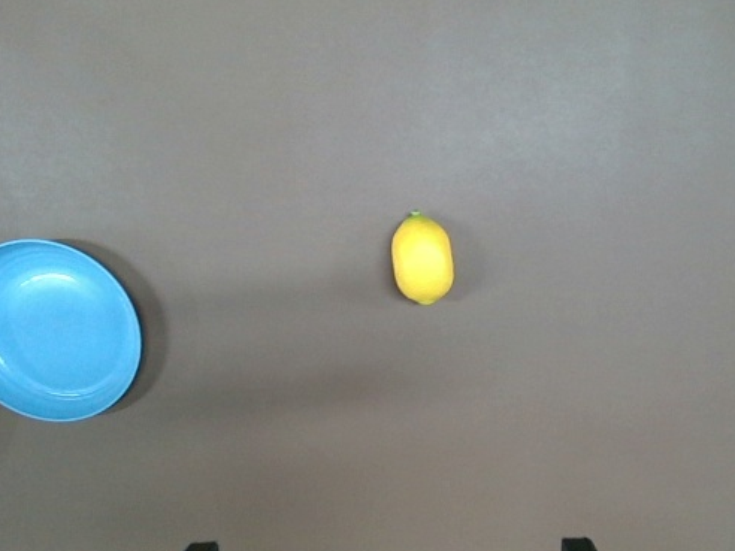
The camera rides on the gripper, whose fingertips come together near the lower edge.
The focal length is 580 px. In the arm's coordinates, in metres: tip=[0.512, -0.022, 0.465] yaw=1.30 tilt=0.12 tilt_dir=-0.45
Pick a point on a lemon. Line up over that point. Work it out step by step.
Lemon: at (422, 256)
Going straight down, the gripper lands at: (424, 297)
Gap right in the image ≈ -0.002 m
Gap up in the image ≈ 0.041 m
Image right, in the arm's axes = (cos(yaw), sin(yaw)) = (cos(1.30), sin(1.30)) = (0.267, 0.964)
Image up, in the arm's axes = (-sin(yaw), cos(yaw)) = (-0.964, 0.267)
Move = gap right × image right + gap up × image up = -0.002 × (0.267, 0.964) + 0.041 × (-0.964, 0.267) = (-0.040, 0.009) m
Target = tip + move = (0.512, -0.022) + (-0.040, 0.009) = (0.472, -0.013) m
Length of the move = √((-0.040)² + 0.009²) = 0.041 m
Lined up already (within 0.02 m)? 0.041 ≥ 0.02, so no
